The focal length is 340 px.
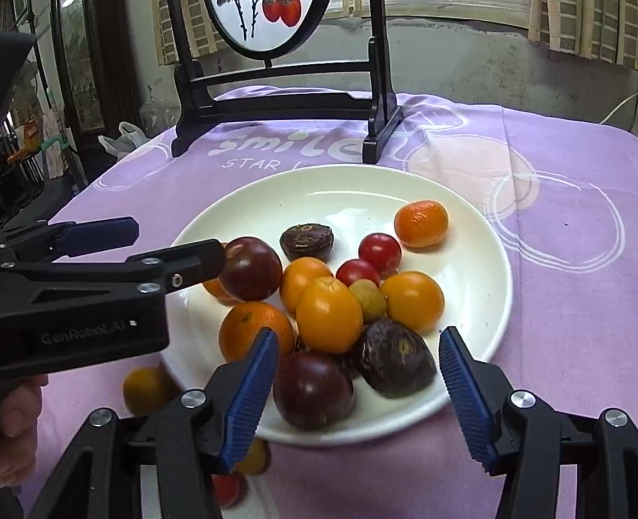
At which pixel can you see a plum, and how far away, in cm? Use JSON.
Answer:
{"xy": [313, 388], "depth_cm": 14.2}

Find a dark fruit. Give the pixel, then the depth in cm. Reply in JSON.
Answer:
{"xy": [395, 357], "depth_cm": 16.2}

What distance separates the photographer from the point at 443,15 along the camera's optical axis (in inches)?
28.57

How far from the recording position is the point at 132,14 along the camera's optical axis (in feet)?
3.497

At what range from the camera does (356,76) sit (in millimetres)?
978

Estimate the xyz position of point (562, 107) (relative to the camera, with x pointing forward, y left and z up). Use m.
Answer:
(0.735, -0.711, 0.454)

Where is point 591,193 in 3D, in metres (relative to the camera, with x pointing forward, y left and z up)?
(0.261, -0.279, 0.067)

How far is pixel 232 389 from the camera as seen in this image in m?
0.088

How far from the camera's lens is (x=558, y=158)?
1.030 ft

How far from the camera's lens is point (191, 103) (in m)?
0.517

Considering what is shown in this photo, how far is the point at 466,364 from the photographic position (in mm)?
91

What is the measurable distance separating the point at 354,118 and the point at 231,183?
0.615ft

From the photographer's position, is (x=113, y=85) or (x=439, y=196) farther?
(x=113, y=85)

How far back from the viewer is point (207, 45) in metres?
0.983

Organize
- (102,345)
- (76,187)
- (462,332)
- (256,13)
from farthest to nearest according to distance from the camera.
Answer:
(76,187), (256,13), (462,332), (102,345)

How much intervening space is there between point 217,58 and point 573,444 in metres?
1.421

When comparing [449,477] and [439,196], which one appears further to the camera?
[439,196]

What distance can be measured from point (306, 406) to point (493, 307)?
0.418ft

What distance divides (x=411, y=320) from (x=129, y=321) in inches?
5.89
